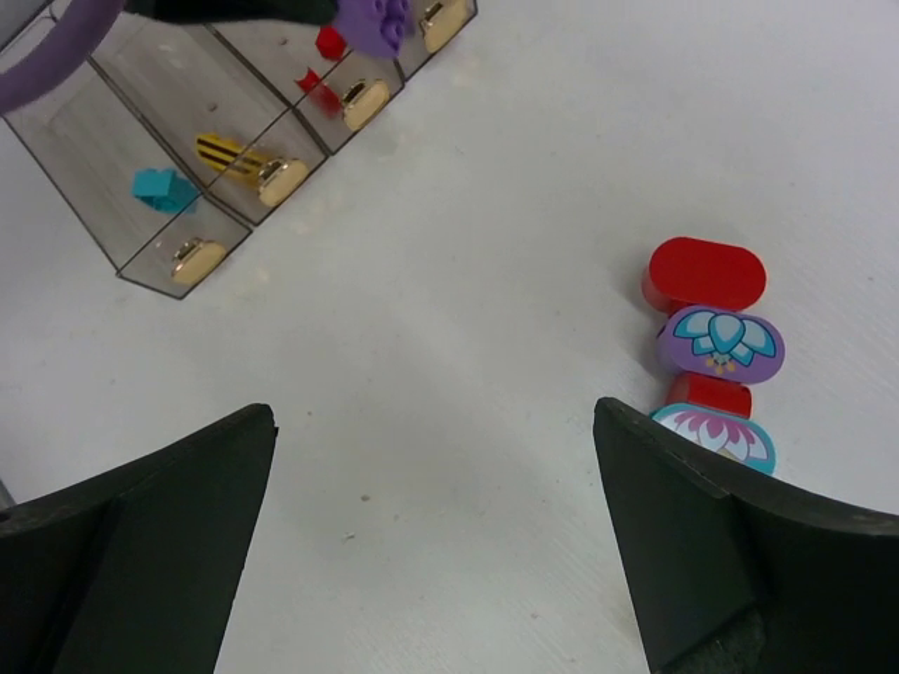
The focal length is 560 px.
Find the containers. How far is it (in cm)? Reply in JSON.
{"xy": [84, 162], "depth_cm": 46.1}
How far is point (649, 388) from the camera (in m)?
0.35
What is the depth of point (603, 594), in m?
0.33
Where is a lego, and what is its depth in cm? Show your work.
Location: (719, 344)
Edges: (660, 332), (783, 356)
Apparent size = sqrt((783 - 660)^2 + (356 - 332)^2) = 125 px
Actual size ≈ 6.4 cm
Distance from the camera = focal length * actual size / apparent size = 560 * 6.4 / 125 = 28.7 cm
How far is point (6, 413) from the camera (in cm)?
43.1
